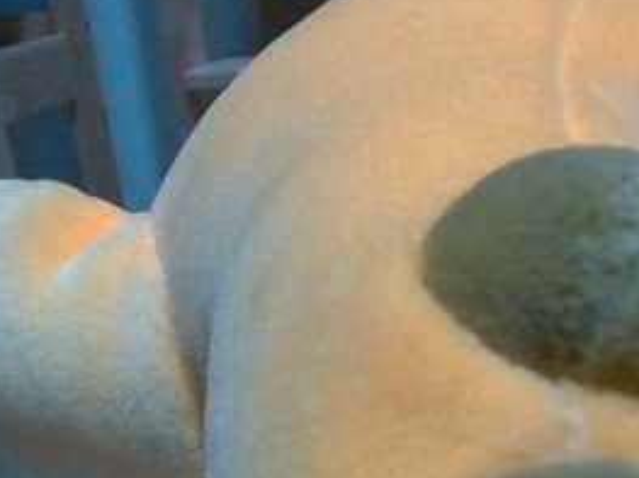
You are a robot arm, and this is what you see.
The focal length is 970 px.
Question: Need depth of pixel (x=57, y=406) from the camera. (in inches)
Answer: Approximately 4.9 in.

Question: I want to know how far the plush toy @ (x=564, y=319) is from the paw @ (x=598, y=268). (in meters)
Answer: ~0.004 m

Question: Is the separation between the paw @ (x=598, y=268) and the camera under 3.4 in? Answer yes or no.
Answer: Yes.

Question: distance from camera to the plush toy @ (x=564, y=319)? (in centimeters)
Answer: 6.0 cm, roughly.

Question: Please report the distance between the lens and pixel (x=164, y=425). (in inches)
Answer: Maybe 4.5 in.

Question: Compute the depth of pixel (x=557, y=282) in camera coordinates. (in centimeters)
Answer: Estimated at 6.1 cm.

